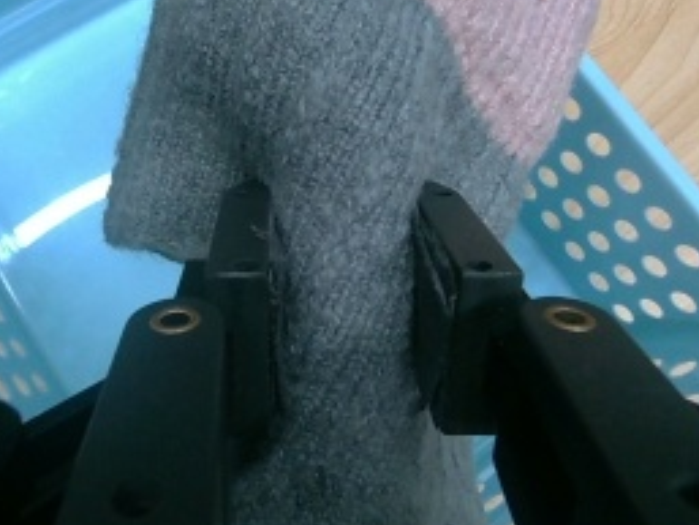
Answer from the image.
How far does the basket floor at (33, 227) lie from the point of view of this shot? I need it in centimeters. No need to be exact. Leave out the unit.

23

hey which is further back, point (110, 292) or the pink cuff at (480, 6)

point (110, 292)

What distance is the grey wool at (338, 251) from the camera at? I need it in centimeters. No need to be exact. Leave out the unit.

9

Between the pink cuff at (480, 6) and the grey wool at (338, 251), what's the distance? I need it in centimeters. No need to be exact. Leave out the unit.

5

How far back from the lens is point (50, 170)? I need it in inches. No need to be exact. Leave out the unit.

9

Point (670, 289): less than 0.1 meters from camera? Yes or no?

no

